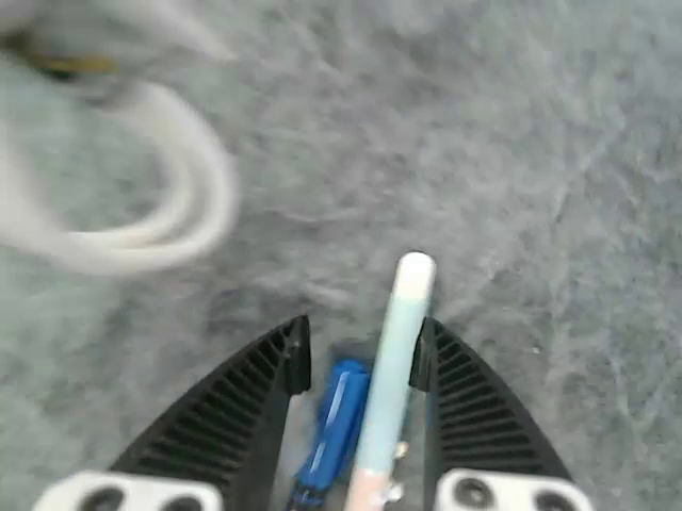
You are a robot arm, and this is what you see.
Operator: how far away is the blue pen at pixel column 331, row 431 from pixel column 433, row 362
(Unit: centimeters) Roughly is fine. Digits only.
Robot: 6
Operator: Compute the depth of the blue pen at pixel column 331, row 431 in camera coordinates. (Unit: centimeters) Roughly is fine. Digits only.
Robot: 16
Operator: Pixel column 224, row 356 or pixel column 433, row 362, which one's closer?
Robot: pixel column 433, row 362
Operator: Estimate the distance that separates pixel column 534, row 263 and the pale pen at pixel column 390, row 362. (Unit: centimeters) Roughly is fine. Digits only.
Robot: 6
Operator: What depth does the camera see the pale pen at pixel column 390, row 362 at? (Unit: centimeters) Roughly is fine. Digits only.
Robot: 16
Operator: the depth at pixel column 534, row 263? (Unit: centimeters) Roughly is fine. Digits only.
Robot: 16
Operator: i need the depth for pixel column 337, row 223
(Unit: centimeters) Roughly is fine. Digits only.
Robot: 17
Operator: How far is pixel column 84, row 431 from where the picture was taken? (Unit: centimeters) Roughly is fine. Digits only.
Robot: 17
